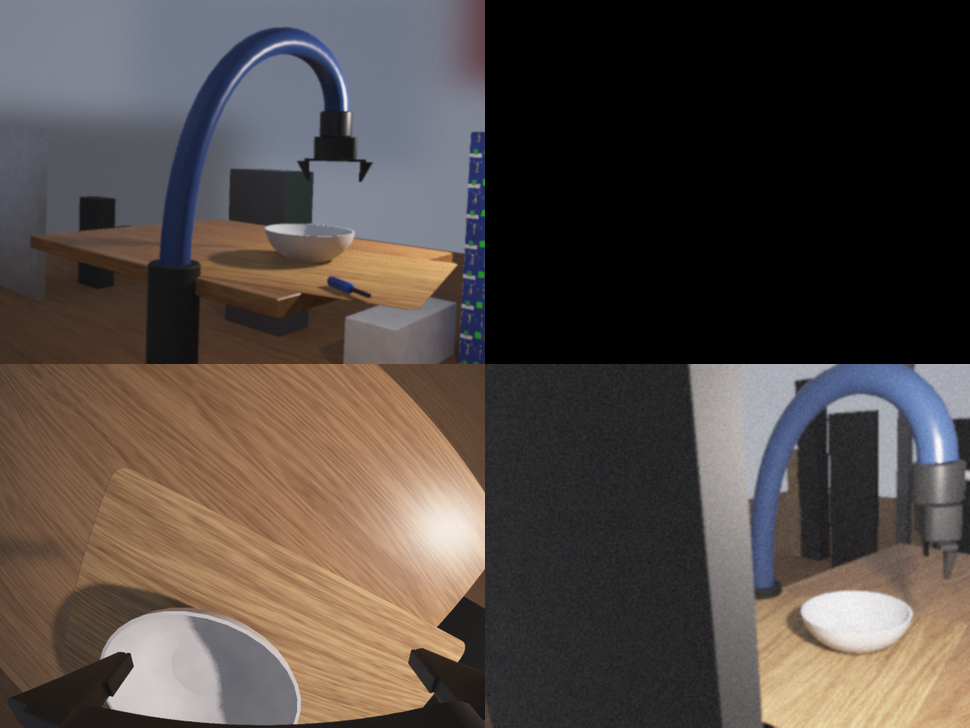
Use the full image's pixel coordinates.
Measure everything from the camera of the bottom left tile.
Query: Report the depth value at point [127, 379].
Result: ~22.9 cm.
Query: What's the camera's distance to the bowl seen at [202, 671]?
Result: ~27.2 cm.
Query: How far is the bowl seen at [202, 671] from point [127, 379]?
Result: ~29.7 cm.
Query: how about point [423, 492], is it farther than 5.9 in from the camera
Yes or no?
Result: Yes.
